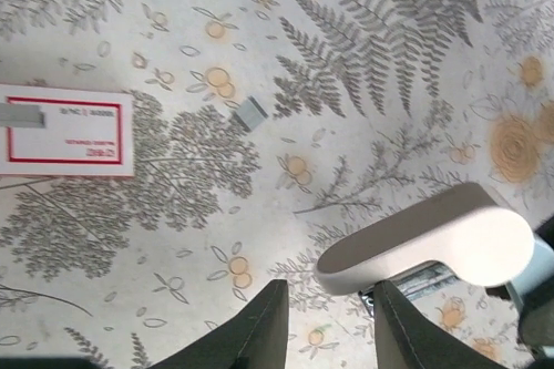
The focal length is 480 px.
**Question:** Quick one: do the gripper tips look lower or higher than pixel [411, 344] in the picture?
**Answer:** higher

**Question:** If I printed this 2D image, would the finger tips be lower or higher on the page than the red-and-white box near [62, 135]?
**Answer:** lower

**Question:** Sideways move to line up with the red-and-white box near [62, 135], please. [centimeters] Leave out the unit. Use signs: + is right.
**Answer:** -11.5

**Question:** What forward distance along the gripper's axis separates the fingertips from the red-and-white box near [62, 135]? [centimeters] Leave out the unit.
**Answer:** 7.5

